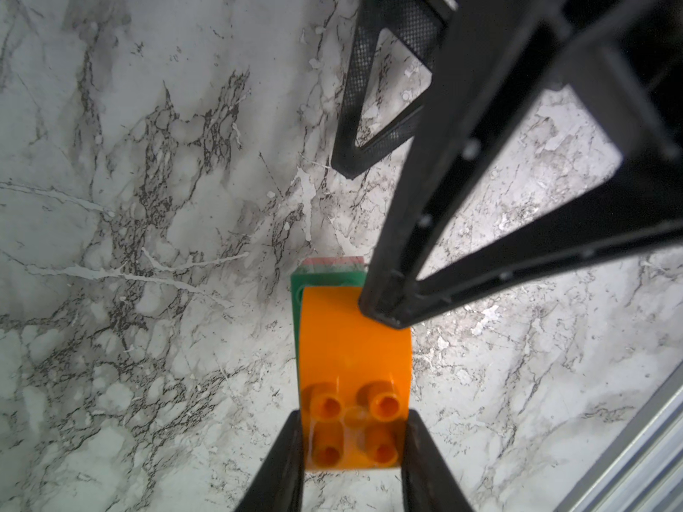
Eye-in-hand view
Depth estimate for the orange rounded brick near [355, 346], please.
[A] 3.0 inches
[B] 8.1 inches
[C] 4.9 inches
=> [A] 3.0 inches
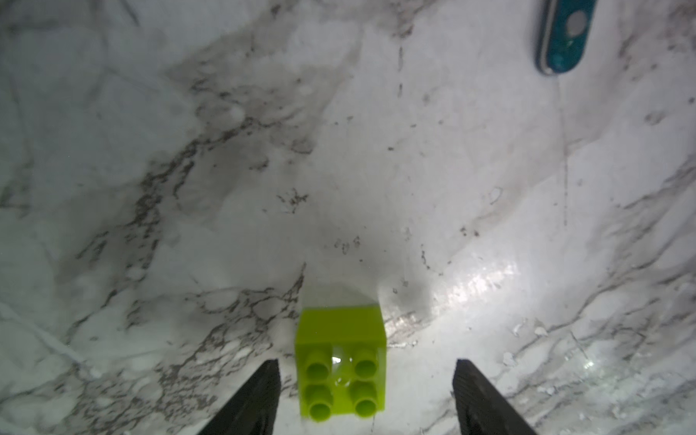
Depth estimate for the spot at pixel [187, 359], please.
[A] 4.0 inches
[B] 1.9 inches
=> [A] 4.0 inches
